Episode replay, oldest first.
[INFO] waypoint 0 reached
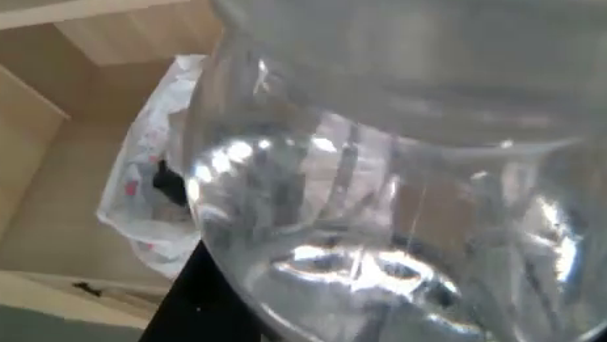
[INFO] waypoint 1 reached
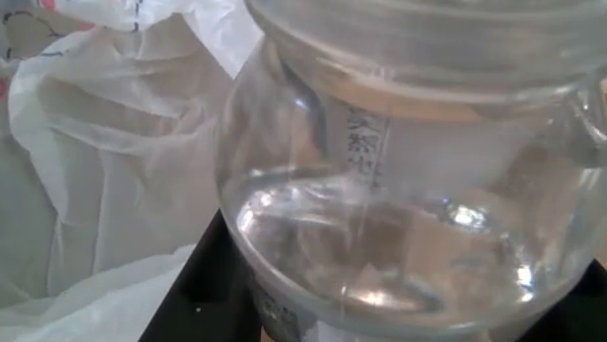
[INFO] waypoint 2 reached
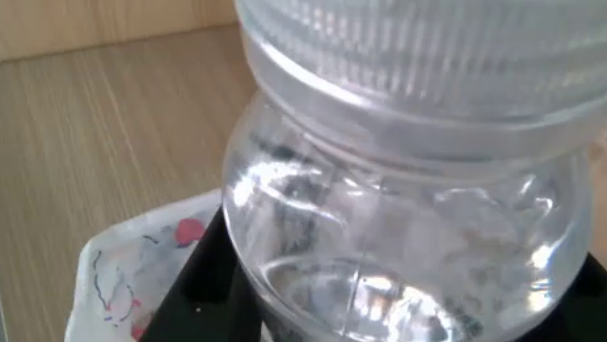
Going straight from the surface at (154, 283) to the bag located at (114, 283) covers 3.5 centimetres.
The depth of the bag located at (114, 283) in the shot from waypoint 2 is 31.5 centimetres.
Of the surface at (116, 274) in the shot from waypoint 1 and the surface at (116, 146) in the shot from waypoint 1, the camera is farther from the surface at (116, 146) in the shot from waypoint 1.
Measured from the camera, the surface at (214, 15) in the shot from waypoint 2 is 53.5 centimetres away.
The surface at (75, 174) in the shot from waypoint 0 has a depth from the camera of 78.6 centimetres.
